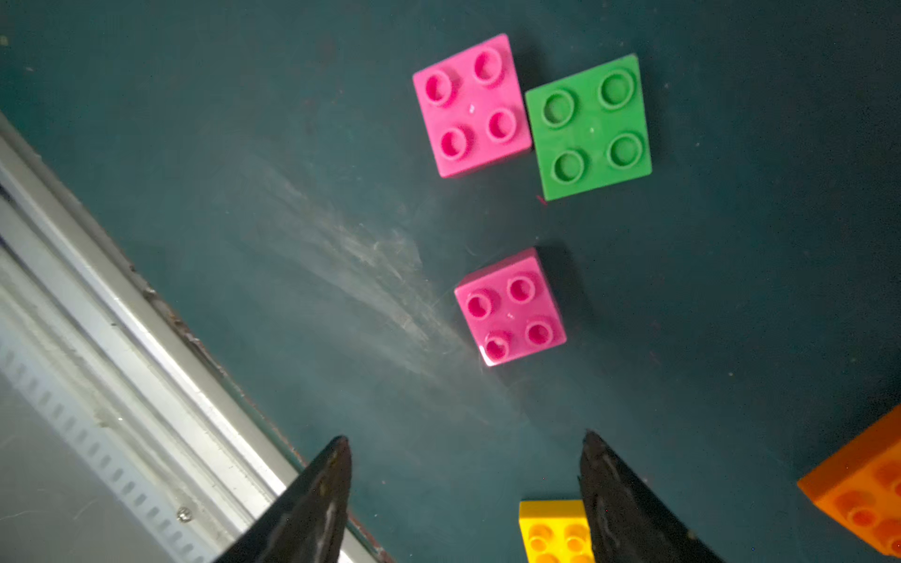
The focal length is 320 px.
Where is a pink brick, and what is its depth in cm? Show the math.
Position in the image: (470, 104)
Edge pixels: (423, 120), (521, 93)
Size in the image = sqrt((521 - 423)**2 + (120 - 93)**2) = 102 px
True size ~ 3.2 cm
Depth = focal length * true size / size in the image = 320 * 3.2 / 102 = 10.0 cm
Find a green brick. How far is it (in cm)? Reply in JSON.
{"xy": [588, 125], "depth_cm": 9.7}
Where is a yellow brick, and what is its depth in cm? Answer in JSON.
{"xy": [553, 531], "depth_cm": 14.5}
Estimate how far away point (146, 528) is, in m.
0.217
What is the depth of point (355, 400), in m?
0.162
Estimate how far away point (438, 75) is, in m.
0.101
